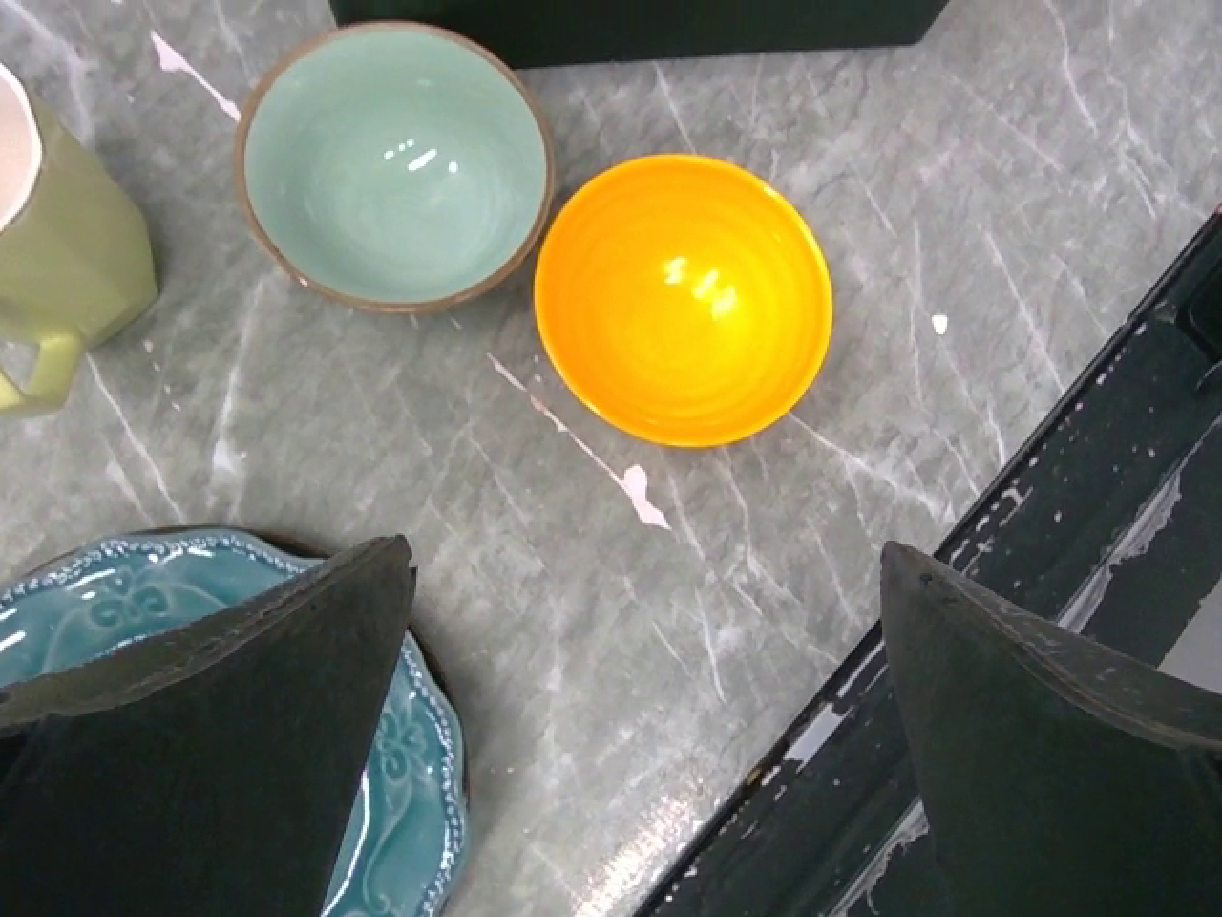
For the pale green bowl at (392, 132) to get to the yellow mug at (4, 224), it must be dragged across the image to the left.
To place the orange-yellow bowl at (684, 291) at the pale green bowl at (392, 132), the robot would have to move it horizontally to the left in the image.
Compared with the teal plate at (138, 583), the orange-yellow bowl at (684, 291) sits to the right in the photo.
The pale green bowl at (392, 132) is the target; the vertical direction the teal plate at (138, 583) needs to travel in the image is up.
